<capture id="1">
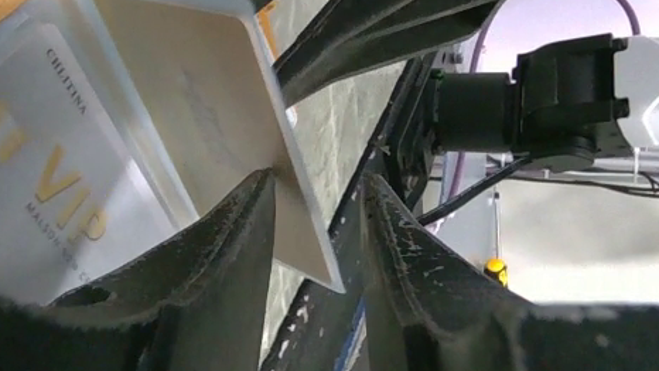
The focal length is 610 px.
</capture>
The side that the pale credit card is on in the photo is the left.
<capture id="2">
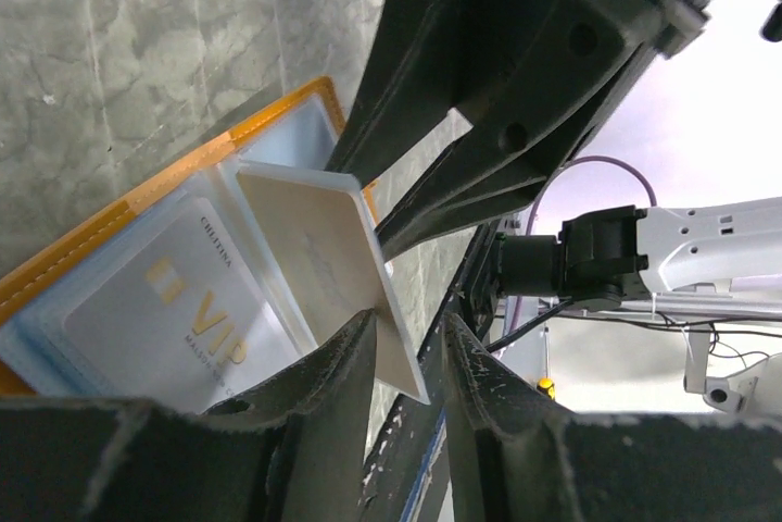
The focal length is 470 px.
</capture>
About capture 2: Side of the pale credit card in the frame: left.
